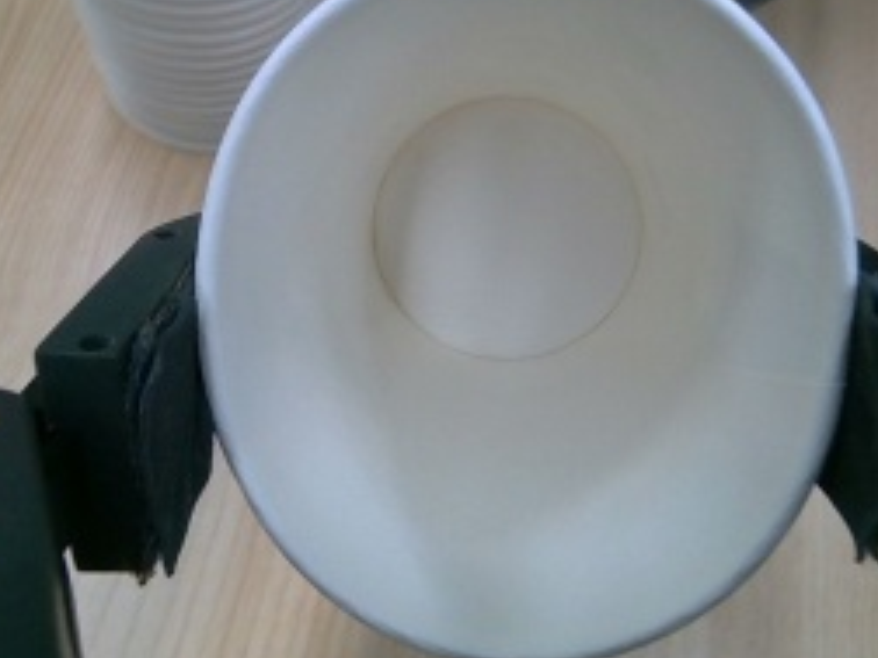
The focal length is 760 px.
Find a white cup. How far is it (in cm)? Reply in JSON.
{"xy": [527, 276], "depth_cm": 13.1}
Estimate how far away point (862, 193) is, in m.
0.268
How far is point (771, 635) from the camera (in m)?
0.206
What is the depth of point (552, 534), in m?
0.090
